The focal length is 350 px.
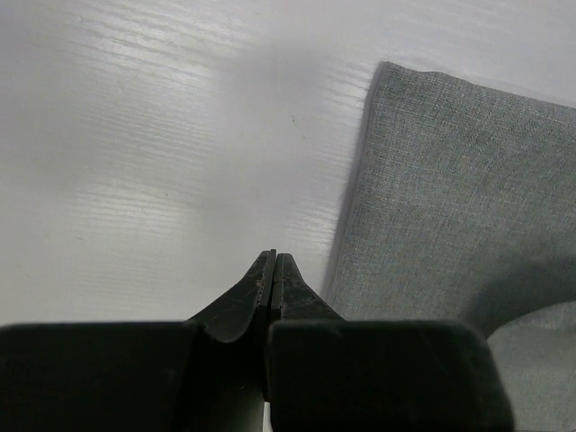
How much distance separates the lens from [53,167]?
176 millimetres

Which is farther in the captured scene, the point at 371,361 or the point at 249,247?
the point at 249,247

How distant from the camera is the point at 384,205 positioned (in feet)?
0.67

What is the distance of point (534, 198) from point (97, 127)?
248mm

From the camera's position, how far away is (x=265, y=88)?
0.17m

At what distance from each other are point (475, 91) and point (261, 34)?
0.379 ft

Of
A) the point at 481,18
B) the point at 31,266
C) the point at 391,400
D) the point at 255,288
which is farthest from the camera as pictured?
the point at 31,266

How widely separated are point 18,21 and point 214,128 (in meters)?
0.09

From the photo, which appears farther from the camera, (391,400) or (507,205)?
(507,205)

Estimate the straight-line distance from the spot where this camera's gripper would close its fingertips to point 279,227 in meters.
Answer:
0.05

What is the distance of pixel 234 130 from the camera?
0.18 meters

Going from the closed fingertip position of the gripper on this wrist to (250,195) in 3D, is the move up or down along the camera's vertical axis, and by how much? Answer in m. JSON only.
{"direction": "up", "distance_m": 0.030}

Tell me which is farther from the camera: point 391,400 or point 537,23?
point 537,23

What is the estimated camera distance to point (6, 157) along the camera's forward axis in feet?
0.56

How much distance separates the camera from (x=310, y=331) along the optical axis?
0.03 metres

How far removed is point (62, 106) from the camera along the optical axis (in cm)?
16.7

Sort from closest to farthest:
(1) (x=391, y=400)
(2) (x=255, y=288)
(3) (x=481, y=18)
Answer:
(1) (x=391, y=400), (2) (x=255, y=288), (3) (x=481, y=18)

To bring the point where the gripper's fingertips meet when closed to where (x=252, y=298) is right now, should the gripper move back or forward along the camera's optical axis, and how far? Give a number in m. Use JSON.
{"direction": "back", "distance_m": 0.056}

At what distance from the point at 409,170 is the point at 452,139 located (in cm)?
2.9

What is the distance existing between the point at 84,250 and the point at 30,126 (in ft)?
0.22

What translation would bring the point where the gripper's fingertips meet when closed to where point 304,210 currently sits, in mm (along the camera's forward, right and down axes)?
(50, 14, -22)

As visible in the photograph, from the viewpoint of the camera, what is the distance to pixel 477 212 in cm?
21.2

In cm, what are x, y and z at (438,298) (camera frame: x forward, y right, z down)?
(23.1, 9.8, 5.1)

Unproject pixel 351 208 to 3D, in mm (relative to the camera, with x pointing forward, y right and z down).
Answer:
(202, 35, -7)

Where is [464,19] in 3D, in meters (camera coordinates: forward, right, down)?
(0.172, 0.086, -0.100)

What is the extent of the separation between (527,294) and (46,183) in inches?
11.84

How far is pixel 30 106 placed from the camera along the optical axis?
0.17m
